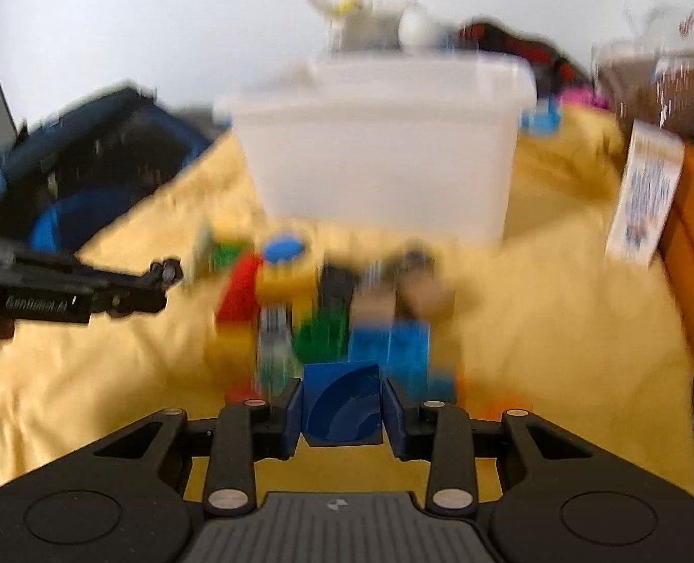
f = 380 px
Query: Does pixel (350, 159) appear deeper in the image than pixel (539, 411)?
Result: yep
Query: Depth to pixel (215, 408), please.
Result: 22.9 centimetres
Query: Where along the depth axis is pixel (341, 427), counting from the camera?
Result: 12.6 centimetres
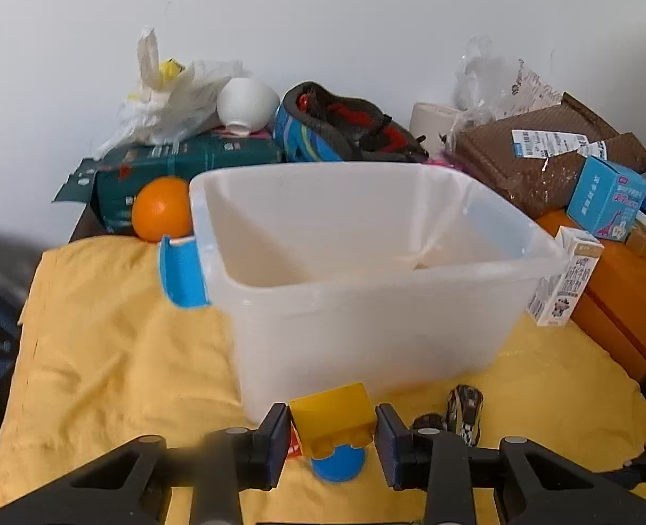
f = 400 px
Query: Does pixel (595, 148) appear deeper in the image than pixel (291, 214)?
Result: yep
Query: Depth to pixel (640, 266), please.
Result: 39.4 centimetres
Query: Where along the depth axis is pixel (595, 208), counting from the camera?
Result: 42.2 centimetres
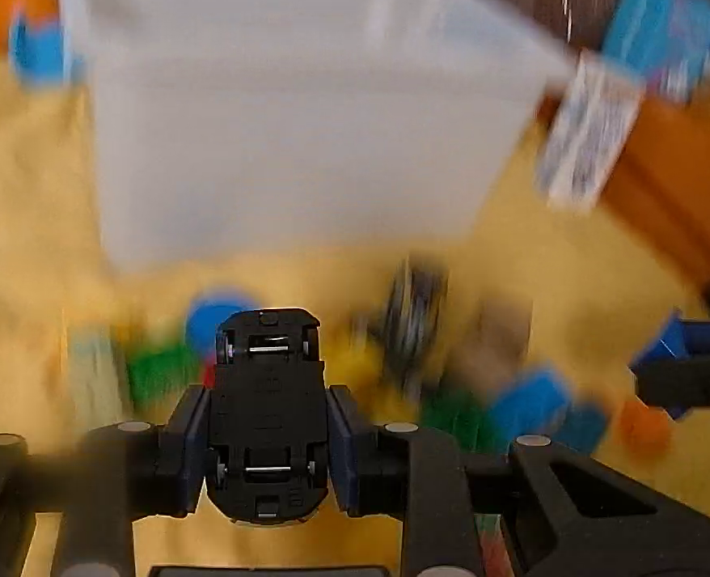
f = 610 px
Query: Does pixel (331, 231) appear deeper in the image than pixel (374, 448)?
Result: yep
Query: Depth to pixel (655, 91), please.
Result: 49.4 centimetres
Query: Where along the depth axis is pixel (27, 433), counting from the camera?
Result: 21.6 centimetres
